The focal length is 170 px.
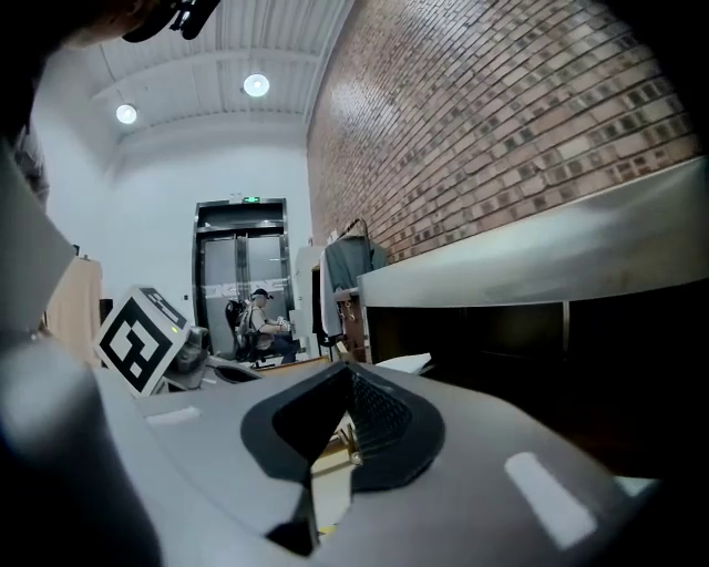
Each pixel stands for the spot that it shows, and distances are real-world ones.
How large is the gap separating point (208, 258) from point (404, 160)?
3.684m

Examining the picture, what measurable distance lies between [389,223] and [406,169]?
35.6 cm

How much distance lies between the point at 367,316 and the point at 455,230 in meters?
0.583

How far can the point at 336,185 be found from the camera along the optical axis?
1.925 m

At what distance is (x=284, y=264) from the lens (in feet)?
10.953

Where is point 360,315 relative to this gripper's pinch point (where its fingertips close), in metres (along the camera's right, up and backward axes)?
(0.034, -0.046, -0.383)

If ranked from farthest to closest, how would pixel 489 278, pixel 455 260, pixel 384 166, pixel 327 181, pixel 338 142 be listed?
pixel 327 181 > pixel 338 142 > pixel 384 166 > pixel 455 260 > pixel 489 278

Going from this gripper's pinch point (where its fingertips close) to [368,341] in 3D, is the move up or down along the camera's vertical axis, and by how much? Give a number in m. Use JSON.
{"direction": "down", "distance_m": 0.097}

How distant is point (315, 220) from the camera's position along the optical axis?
3.136m

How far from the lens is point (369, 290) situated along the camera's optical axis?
38.6 centimetres

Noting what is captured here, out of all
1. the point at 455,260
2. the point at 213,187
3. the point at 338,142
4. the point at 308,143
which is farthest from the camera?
the point at 308,143

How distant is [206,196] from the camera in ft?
8.399

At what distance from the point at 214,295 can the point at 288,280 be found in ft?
4.962

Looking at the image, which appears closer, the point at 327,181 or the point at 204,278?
the point at 327,181

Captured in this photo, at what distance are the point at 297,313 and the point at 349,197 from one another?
1648mm

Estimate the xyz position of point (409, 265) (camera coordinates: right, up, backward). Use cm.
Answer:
(9.3, 2.6, -26.2)

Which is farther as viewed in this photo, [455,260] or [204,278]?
[204,278]

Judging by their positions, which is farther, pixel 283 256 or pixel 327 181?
pixel 283 256

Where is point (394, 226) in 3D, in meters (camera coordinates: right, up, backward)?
(0.284, 0.359, -1.044)

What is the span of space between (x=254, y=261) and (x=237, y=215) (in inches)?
42.10

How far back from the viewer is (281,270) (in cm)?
330.7

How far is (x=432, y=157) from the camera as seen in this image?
0.683m

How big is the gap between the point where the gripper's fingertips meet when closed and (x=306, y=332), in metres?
2.412

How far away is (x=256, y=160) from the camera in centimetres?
303.2

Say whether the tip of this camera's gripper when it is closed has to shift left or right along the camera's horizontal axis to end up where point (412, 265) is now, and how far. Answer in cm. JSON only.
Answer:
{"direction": "right", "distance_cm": 10.3}

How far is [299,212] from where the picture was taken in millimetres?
3389

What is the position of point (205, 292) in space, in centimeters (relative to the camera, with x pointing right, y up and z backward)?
(-282.2, -22.1, -264.5)
